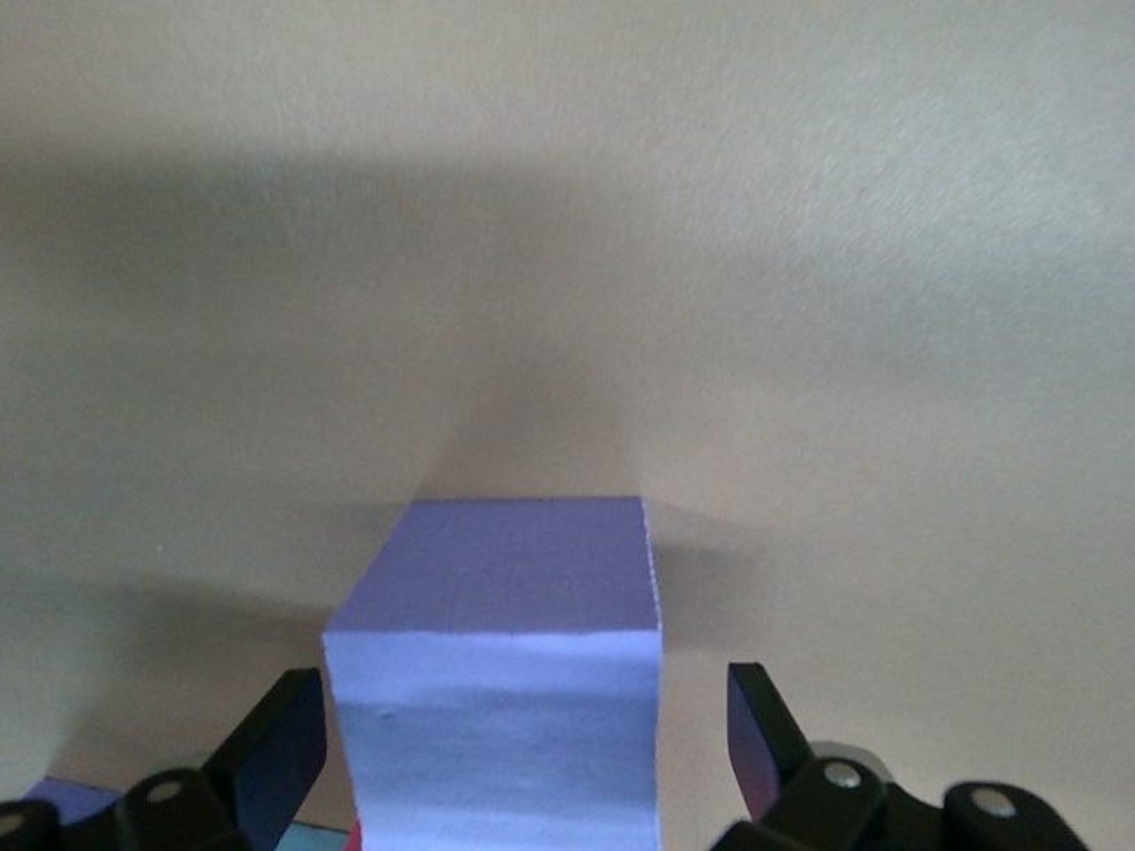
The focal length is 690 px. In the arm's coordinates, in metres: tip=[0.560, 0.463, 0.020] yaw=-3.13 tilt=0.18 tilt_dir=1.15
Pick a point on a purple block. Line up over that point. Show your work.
Purple block: at (506, 685)
Spot straight below the gripper: (526, 678)
Gap right in the image ≈ 0.002 m
Gap up in the image ≈ 0.028 m
Image right, in the arm's axes = (cos(yaw), sin(yaw)) = (cos(-3.13), sin(-3.13)) = (-1.000, -0.012)
Image up, in the arm's axes = (-sin(yaw), cos(yaw)) = (0.012, -1.000)
Move = gap right × image right + gap up × image up = 0.002 × (-1.000, -0.012) + 0.028 × (0.012, -1.000) = (-0.002, -0.028) m
Target = tip + move = (0.560, 0.463) + (-0.002, -0.028) = (0.558, 0.435) m
Distance to move = √((-0.002)² + (-0.028)²) = 0.028 m
Lined up to begin with (within 0.02 m)? 0.028 ≥ 0.02, so no
